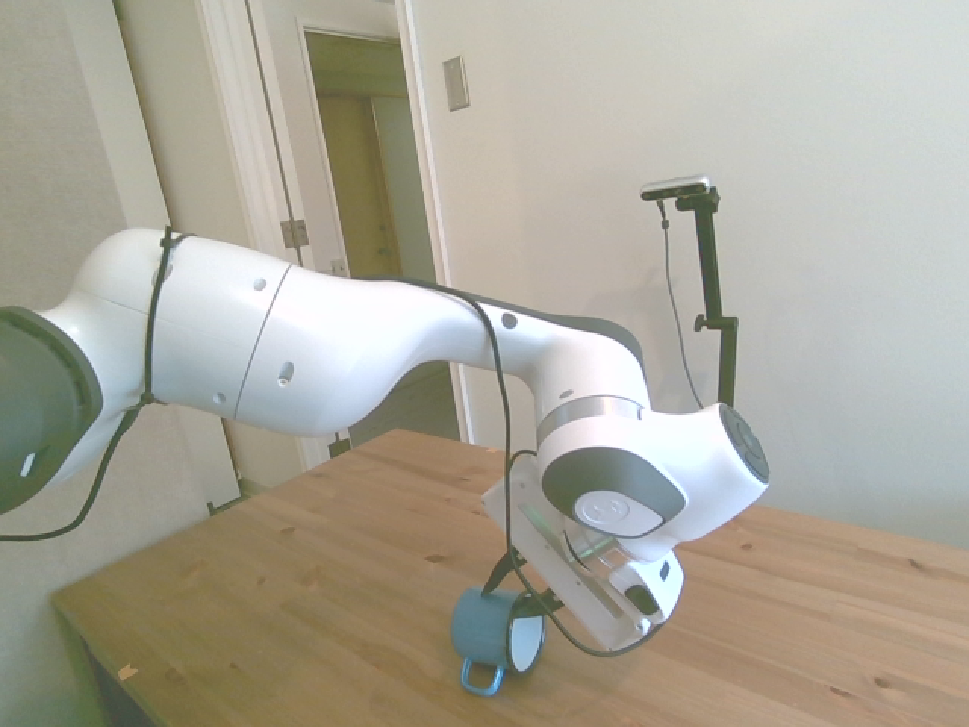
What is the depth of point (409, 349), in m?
0.410
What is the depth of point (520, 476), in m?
0.570
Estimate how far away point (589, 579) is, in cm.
56.6
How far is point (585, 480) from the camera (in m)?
0.421
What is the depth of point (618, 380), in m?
0.464
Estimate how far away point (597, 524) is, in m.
0.447
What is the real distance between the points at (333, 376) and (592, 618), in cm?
37.5
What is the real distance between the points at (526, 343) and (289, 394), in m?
0.208
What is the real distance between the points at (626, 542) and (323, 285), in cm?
31.9
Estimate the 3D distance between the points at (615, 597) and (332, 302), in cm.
37.9
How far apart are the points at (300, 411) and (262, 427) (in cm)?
3.5
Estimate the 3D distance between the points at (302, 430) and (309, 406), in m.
0.025
